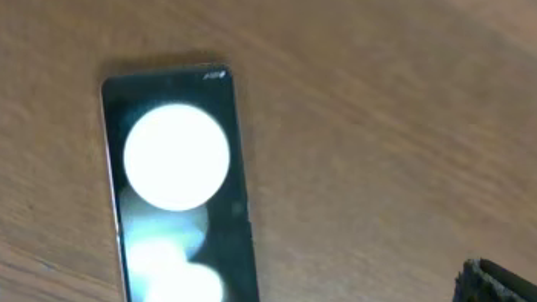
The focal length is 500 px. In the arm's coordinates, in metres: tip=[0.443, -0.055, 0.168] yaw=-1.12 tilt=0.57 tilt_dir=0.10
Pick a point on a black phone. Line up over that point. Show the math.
Black phone: pixel (168, 108)
Going straight down, the gripper lands at: (159, 192)
Gap right in the image ≈ 0.004 m
Gap up in the image ≈ 0.045 m
Image right, in the arm's axes = (cos(yaw), sin(yaw)) = (cos(-1.12), sin(-1.12)) = (0.436, -0.900)
Image up, in the arm's axes = (-sin(yaw), cos(yaw)) = (0.900, 0.436)
Move = gap right · image right + gap up · image up = 0.004 · (0.436, -0.900) + 0.045 · (0.900, 0.436) = (0.042, 0.016) m
Target = tip + move = (0.443, -0.055) + (0.042, 0.016) = (0.485, -0.039) m
Distance to move = √(0.042² + 0.016²) = 0.045 m
Lined up before moving (within 0.02 m)? 0.045 ≥ 0.02, so no
